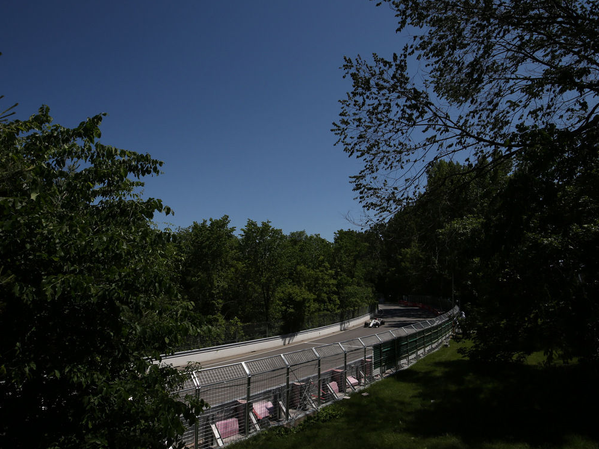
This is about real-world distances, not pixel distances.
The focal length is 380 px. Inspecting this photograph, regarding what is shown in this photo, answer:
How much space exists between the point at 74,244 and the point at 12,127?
6.09ft

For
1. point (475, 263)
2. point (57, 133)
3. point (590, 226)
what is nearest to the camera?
point (57, 133)

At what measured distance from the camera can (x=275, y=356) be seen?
10780 millimetres

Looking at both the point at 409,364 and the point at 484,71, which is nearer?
the point at 484,71

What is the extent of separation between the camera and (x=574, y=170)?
632 cm

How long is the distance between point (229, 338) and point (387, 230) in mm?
22384

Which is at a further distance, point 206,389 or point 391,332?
point 391,332

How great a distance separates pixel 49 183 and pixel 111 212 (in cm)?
82

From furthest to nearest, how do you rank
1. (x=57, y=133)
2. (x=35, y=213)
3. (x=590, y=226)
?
(x=590, y=226)
(x=57, y=133)
(x=35, y=213)

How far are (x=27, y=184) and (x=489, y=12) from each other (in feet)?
26.9

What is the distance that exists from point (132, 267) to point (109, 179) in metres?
1.45

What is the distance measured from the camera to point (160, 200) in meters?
5.48

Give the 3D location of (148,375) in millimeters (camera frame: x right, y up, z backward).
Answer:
(-1580, -1578, -4010)

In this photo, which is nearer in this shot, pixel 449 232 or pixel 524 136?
pixel 524 136

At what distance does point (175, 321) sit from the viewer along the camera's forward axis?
428 centimetres

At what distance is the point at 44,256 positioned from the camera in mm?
3610

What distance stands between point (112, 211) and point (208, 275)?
102 ft

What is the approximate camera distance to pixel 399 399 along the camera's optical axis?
41.1 feet

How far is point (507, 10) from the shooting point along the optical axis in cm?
730

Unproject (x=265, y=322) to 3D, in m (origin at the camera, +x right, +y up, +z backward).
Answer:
(-2.82, -8.24, -32.07)

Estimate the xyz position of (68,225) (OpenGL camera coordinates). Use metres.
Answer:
(-2.46, -0.01, -4.06)

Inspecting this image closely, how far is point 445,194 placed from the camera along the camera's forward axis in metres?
8.37

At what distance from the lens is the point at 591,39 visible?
21.8 ft
